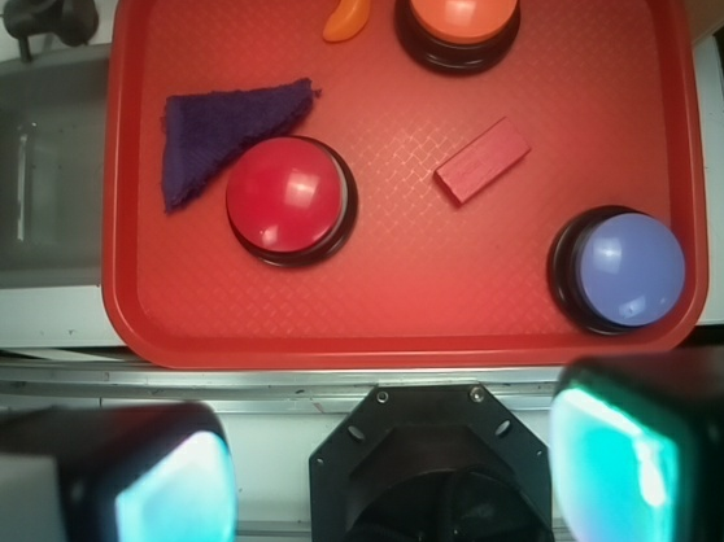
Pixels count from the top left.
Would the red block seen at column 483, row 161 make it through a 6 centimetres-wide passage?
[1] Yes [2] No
[1]
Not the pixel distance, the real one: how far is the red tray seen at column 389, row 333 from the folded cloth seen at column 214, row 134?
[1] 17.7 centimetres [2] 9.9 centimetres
[1]
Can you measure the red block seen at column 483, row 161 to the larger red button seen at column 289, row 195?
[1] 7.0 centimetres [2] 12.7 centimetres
[2]
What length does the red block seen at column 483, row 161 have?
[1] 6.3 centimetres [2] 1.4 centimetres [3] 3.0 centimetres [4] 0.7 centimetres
[1]
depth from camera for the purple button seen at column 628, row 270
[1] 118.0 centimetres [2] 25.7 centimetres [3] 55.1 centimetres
[2]
